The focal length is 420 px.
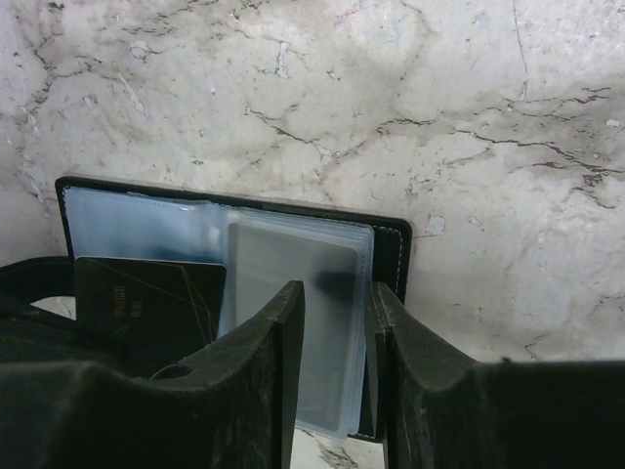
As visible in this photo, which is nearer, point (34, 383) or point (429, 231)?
point (34, 383)

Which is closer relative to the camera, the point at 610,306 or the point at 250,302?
the point at 610,306

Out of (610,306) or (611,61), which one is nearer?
(611,61)

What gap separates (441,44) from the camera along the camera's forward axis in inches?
5.14

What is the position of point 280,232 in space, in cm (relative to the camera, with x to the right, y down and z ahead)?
(-1.2, -0.1, 16.6)

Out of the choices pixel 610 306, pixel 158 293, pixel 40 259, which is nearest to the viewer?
pixel 610 306

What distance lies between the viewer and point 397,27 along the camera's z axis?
0.134 metres

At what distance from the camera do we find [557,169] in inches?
5.11

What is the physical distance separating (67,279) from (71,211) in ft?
0.137

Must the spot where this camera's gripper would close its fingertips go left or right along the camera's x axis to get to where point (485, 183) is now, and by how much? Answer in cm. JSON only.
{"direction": "right", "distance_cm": 5.1}

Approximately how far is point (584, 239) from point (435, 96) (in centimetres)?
7.0

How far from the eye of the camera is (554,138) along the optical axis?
0.418 feet

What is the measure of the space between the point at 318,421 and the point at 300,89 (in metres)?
0.144

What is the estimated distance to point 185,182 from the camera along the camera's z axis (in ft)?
0.593

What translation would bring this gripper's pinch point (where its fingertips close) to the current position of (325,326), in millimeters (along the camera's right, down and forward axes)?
(-3, 18, 22)

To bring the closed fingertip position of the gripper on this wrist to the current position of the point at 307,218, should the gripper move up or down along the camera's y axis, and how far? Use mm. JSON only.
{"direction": "up", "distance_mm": 25}

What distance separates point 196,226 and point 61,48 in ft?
0.293

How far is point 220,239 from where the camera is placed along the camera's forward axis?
0.176m

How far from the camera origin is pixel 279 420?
9.4cm

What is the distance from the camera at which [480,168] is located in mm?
138

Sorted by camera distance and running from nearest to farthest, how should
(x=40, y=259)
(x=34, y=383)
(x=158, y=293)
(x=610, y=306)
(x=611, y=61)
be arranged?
(x=34, y=383) → (x=611, y=61) → (x=610, y=306) → (x=158, y=293) → (x=40, y=259)

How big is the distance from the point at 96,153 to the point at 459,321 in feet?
0.550

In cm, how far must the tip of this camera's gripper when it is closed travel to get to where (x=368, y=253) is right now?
2.0

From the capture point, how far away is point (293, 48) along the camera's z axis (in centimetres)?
14.7

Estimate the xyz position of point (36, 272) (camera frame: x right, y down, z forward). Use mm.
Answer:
(-130, 18, 213)

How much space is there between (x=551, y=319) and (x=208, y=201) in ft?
0.459

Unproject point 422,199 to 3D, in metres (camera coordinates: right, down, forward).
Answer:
(0.039, -0.012, 0.149)
